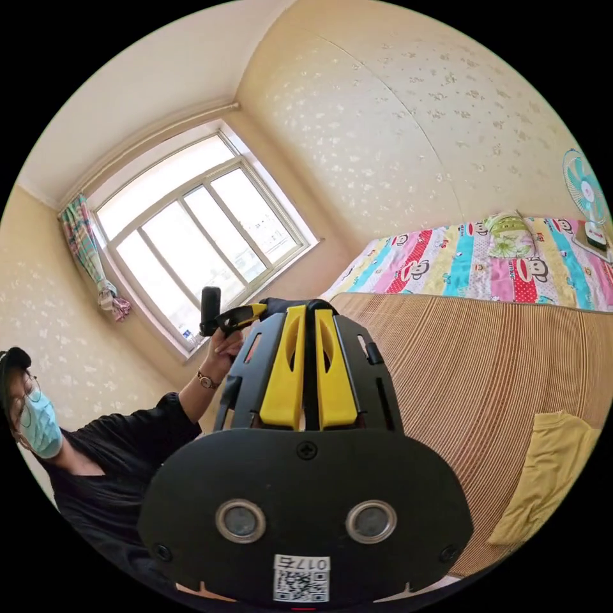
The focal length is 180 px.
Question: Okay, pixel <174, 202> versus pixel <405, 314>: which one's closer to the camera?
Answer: pixel <405, 314>

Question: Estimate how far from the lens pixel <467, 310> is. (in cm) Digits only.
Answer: 55.6

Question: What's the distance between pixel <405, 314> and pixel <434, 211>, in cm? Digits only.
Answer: 100.0

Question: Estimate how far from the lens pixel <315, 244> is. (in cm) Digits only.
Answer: 194.5

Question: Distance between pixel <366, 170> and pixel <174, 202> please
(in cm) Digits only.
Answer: 198.2

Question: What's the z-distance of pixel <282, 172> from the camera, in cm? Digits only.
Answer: 166.6

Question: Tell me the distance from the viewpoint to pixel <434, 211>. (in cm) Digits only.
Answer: 105.5

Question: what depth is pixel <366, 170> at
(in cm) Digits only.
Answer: 119.8

